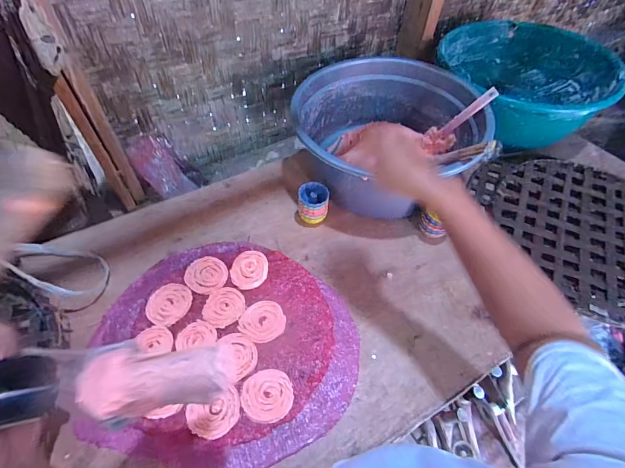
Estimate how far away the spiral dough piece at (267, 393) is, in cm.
53.5
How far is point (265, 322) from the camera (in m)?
0.61
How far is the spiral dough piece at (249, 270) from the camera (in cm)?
66.9
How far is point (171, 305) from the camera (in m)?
0.62
